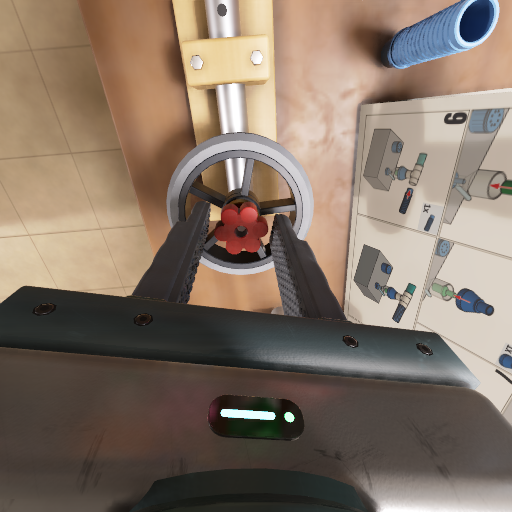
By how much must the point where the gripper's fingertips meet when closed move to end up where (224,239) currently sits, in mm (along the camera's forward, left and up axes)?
(-12, 12, -14)

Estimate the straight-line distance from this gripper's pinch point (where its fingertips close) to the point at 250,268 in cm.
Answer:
5.4

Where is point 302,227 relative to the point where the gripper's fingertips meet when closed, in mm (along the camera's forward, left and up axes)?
(21, -52, -2)

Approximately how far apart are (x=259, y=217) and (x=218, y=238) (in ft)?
0.112

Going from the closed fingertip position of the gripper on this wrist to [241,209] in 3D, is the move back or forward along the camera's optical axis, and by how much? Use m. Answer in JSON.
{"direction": "back", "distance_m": 0.020}

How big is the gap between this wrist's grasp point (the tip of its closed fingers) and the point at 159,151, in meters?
0.137

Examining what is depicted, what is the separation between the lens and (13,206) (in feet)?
3.766

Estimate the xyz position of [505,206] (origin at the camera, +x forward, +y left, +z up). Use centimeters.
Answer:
(18.9, -17.9, 3.6)

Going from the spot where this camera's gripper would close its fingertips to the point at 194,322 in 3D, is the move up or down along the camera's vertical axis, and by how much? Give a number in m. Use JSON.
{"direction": "down", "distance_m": 0.044}

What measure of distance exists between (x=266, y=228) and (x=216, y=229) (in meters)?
0.036

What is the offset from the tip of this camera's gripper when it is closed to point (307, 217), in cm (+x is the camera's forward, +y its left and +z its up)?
(1.6, -5.5, 0.6)

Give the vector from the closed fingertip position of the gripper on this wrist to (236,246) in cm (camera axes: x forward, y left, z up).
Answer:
(-0.9, 0.3, -1.9)

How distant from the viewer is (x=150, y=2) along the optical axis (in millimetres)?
217

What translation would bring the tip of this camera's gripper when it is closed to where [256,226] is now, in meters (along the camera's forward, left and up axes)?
(-0.016, -0.012, -0.005)

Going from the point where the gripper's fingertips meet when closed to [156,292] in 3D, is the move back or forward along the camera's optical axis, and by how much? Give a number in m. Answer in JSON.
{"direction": "back", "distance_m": 0.110}

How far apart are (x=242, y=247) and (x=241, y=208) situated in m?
0.029

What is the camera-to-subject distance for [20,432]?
0.043 m

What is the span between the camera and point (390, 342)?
0.080 metres

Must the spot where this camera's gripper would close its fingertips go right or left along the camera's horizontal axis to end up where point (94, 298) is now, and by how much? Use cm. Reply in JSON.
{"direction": "left", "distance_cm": 3.3}

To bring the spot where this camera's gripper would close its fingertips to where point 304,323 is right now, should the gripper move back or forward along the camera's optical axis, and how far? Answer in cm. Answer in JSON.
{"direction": "back", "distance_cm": 12.6}
